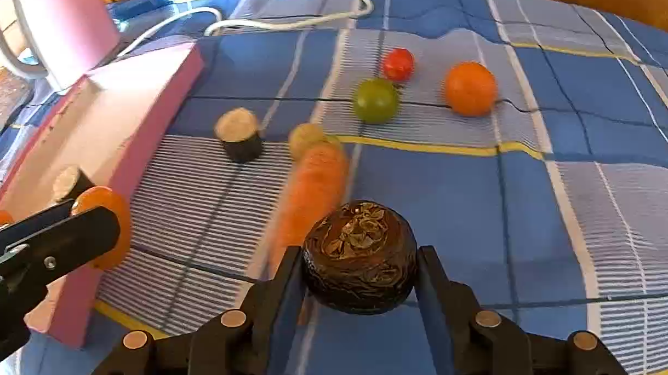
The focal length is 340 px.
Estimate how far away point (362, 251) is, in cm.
10.8
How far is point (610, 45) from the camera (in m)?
0.293
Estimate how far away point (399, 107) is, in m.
0.231
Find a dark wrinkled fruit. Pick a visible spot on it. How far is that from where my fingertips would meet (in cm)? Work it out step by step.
Where the fingertips would meet: at (361, 257), depth ~ 12.9 cm
Dark wrinkled fruit: at (359, 255), depth ~ 10.7 cm
Ahead = object depth - fingertip depth = 10.7 - 12.9 = -2.2 cm
Right of the fingertips ~ -0.1 cm
Down from the fingertips ~ -0.7 cm
Straight-line distance = sqrt(ahead**2 + right**2 + down**2) = sqrt((-2.2)**2 + (-0.1)**2 + (-0.7)**2) = 2.3 cm
